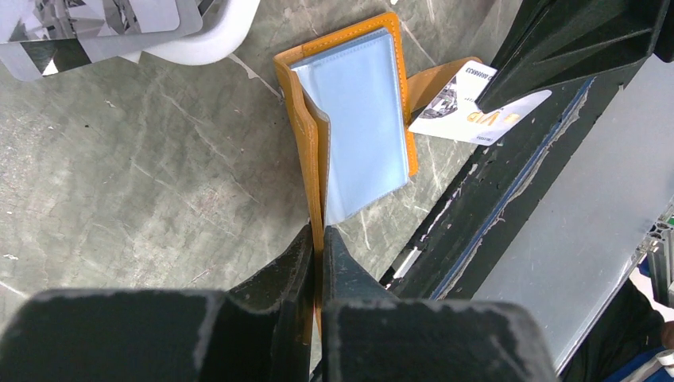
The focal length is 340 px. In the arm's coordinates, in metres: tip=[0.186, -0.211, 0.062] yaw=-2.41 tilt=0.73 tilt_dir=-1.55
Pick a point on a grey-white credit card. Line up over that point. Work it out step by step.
Grey-white credit card: at (36, 20)
Spot straight below the gripper: (275, 193)
Offset right in the picture ≈ -0.081 m
Offset up in the picture ≈ 0.079 m
Picture right, in the arm's axes = (cos(yaw), sin(yaw)) = (cos(-2.41), sin(-2.41)) = (-0.744, -0.668)
Picture up, in the arm's axes = (-sin(yaw), cos(yaw)) = (0.668, -0.744)
Move = offset right * picture right + offset up * picture up = -0.081 * (-0.744, -0.668) + 0.079 * (0.668, -0.744) = (0.113, -0.005) m
Target = tip + move = (0.186, -0.211) + (0.113, -0.005) = (0.299, -0.216) m
Distance to move = sqrt(0.113^2 + (-0.005)^2) = 0.113 m
Lined up already (within 0.02 m)? 0.113 >= 0.02, so no
